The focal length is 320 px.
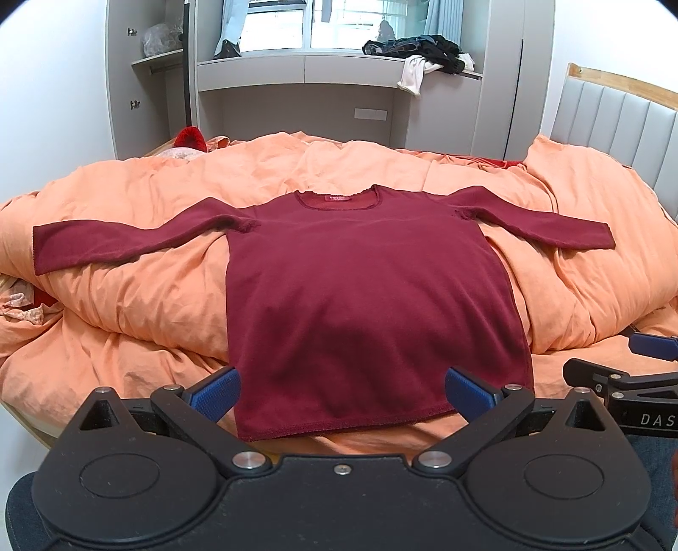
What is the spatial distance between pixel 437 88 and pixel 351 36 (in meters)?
1.27

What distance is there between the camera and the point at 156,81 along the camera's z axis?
1.74m

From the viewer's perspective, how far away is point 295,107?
7.095ft

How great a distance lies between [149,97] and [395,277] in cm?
248.0

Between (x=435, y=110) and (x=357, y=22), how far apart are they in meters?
1.42

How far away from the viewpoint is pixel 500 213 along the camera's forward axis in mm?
546

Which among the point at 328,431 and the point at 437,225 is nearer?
the point at 328,431

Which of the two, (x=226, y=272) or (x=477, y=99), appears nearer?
(x=226, y=272)

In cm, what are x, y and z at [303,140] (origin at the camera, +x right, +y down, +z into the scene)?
(-13.1, -46.6, 92.0)

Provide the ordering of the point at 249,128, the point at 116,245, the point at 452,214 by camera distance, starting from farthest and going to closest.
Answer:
the point at 249,128
the point at 452,214
the point at 116,245

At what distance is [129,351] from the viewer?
0.37 meters

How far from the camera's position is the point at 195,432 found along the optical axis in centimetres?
6.7

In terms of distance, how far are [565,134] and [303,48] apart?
2.05 meters

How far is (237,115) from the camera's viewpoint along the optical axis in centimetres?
213.2

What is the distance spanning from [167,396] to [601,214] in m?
0.90

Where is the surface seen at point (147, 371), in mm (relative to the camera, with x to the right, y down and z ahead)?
(-258, 110, 346)

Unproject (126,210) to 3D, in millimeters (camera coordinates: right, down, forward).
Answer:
(-403, -144, 469)

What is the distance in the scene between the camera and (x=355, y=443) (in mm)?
354

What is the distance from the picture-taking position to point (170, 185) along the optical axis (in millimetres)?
621

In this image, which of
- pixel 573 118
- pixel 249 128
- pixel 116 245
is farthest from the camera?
pixel 249 128

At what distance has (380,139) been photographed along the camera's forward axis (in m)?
2.40

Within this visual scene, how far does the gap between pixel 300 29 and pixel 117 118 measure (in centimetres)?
158.6

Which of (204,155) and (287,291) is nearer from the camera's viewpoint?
(287,291)
